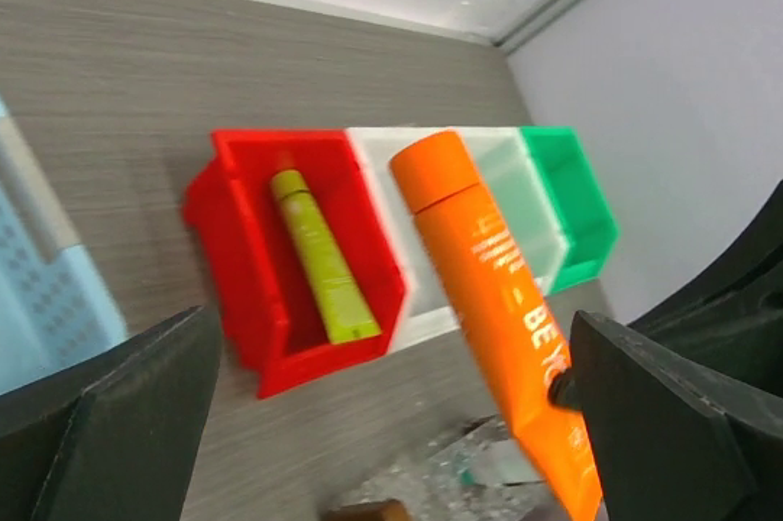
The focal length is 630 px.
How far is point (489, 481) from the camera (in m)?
0.478
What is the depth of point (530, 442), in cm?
21.8
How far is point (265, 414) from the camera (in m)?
0.453
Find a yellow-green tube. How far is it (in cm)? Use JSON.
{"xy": [323, 256], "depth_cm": 48.7}
